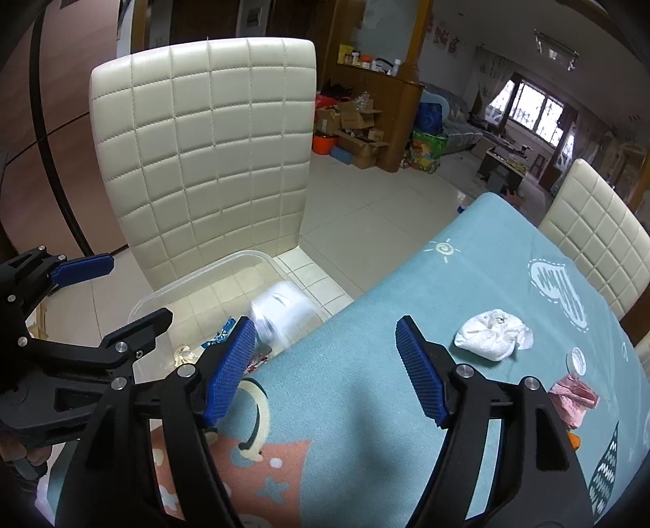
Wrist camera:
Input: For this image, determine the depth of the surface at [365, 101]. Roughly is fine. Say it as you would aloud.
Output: one thousand seven hundred sixty-eight millimetres
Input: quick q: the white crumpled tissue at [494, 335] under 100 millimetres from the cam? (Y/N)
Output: N
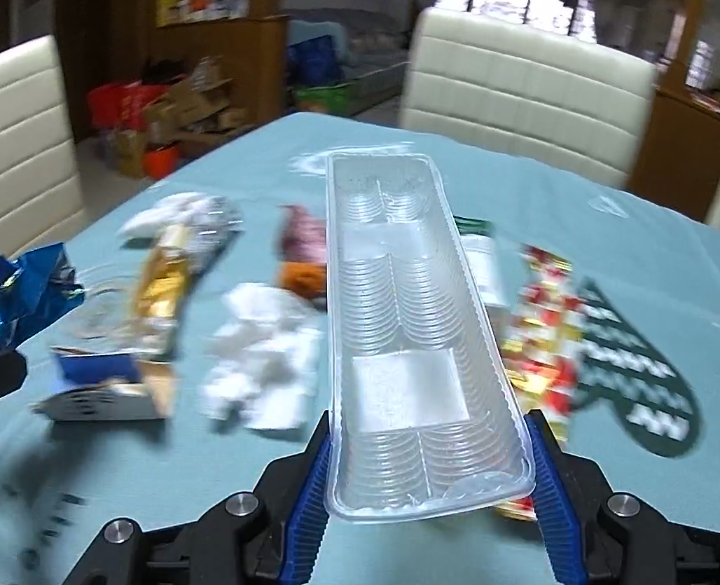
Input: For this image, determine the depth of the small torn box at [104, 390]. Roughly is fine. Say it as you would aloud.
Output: one hundred eighty-four millimetres
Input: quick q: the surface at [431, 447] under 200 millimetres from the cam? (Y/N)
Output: Y
